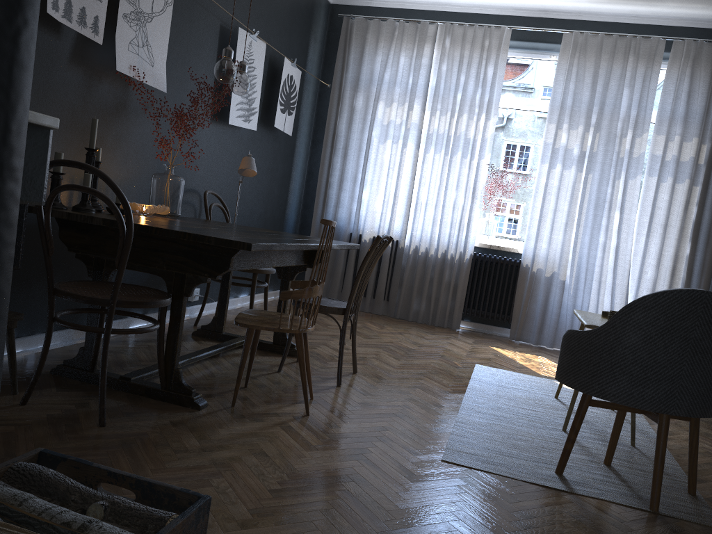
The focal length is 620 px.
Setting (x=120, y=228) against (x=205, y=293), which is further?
(x=205, y=293)

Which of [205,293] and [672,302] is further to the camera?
[205,293]

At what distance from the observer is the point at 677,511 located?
2.23m

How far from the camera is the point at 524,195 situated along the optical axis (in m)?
5.93

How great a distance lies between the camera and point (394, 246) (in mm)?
5922

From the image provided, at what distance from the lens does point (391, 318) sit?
5.85 meters

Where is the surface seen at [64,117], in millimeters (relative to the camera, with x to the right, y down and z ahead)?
(-1399, -766, 2956)

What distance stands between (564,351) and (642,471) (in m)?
0.68

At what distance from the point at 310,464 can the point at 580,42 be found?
4717 mm

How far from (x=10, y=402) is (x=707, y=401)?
2.54 meters

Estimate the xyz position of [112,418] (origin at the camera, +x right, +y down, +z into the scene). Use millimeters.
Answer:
(-909, 527, 2300)

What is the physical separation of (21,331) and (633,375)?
8.79 ft

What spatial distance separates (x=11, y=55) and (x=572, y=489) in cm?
232

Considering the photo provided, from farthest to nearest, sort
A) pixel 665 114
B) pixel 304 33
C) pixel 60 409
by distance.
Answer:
pixel 304 33
pixel 665 114
pixel 60 409

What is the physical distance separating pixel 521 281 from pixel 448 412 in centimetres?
284

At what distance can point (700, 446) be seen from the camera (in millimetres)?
3125

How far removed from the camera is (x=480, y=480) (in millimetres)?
2242

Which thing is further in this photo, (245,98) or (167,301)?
(245,98)

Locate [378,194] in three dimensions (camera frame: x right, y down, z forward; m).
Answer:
(0.22, -0.79, 5.93)

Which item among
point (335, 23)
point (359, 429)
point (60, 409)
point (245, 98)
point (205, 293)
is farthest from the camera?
point (335, 23)

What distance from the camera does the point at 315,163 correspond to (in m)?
6.23

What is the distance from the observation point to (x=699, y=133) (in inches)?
204

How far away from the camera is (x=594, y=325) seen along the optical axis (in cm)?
293
